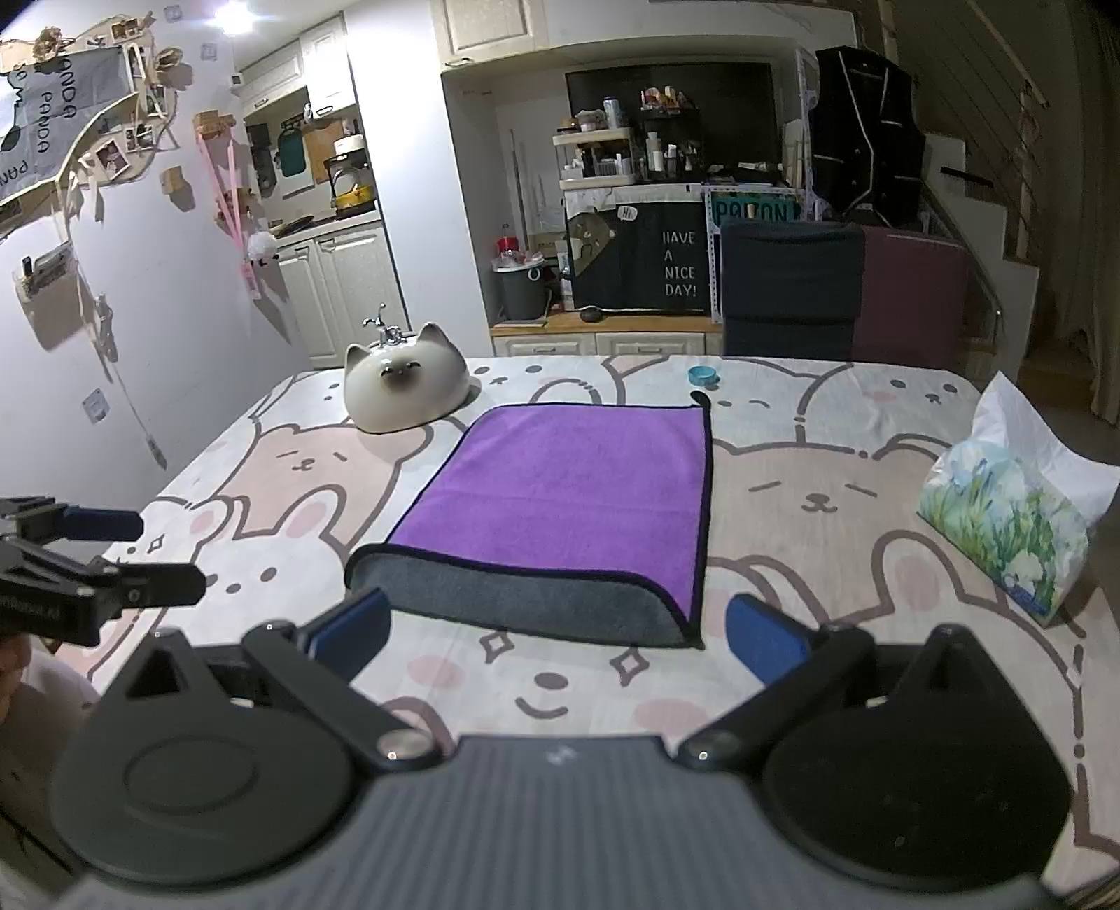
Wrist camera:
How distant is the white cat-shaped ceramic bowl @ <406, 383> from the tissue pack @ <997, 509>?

66 cm

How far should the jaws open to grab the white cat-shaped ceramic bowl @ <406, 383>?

11 cm

